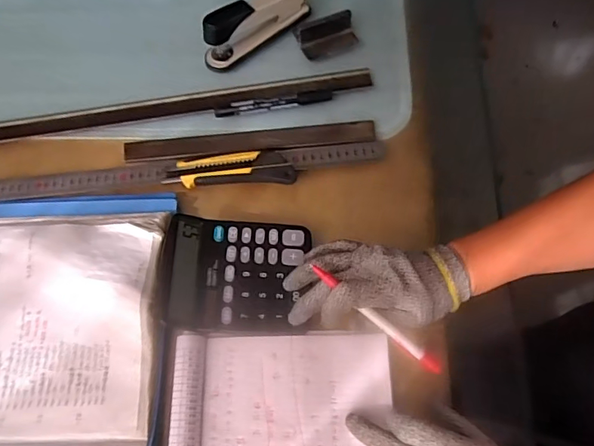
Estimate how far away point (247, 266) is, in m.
0.444
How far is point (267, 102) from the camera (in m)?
0.544
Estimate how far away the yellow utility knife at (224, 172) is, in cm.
51.6
